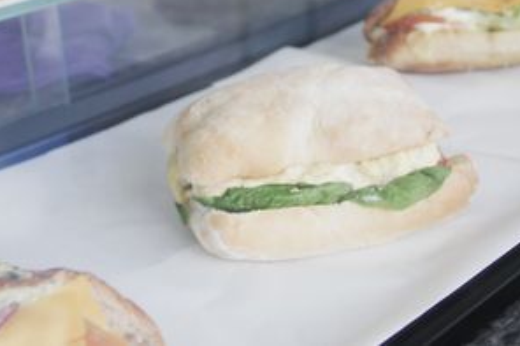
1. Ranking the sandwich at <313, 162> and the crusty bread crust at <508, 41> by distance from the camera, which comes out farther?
The crusty bread crust.
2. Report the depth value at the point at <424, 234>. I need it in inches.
31.4 in.
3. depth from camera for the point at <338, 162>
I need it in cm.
78.7 cm.
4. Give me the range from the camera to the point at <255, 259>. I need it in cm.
77.8 cm.
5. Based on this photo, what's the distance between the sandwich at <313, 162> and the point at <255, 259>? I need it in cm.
5.3 cm.
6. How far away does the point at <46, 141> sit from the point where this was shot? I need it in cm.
89.1 cm.
